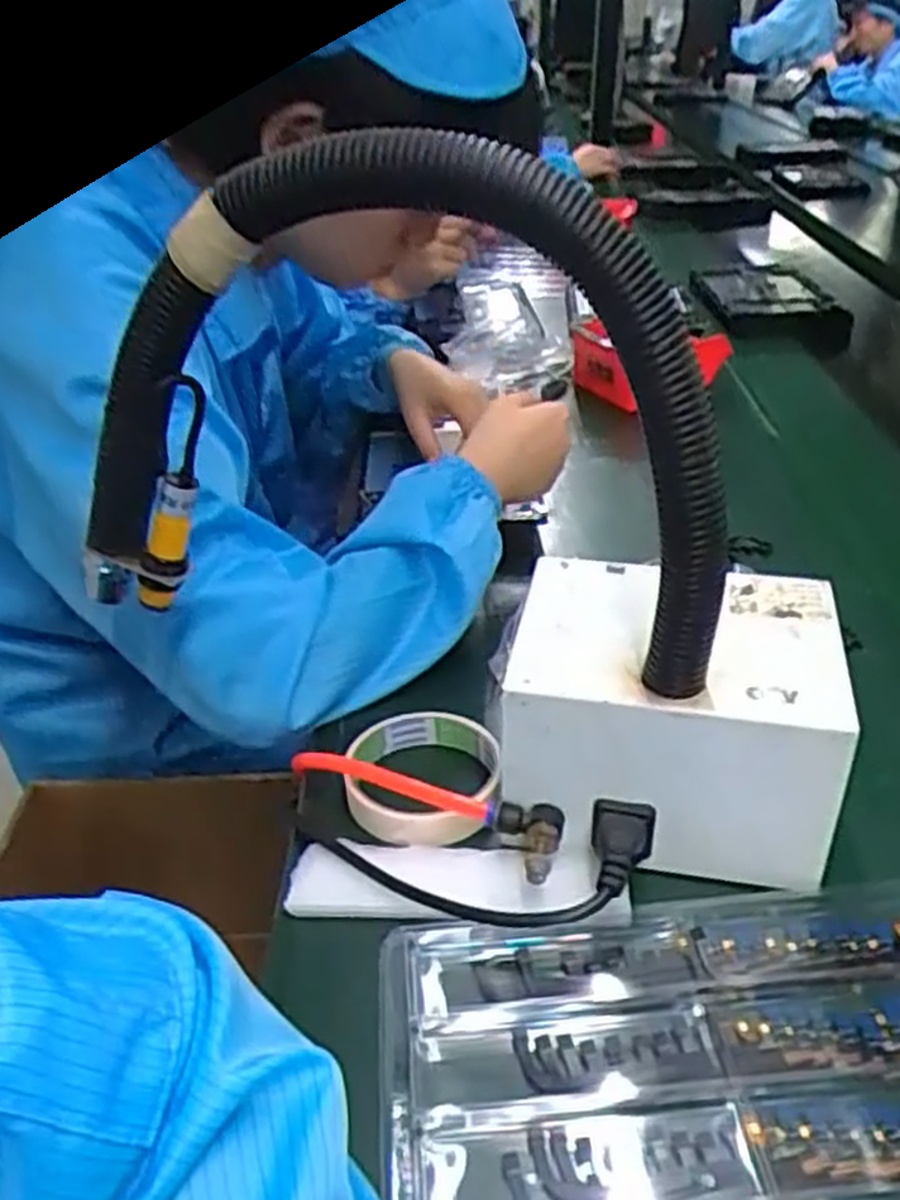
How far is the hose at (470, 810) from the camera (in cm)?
49.0
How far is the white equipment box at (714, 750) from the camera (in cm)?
48.8
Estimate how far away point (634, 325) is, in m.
0.385
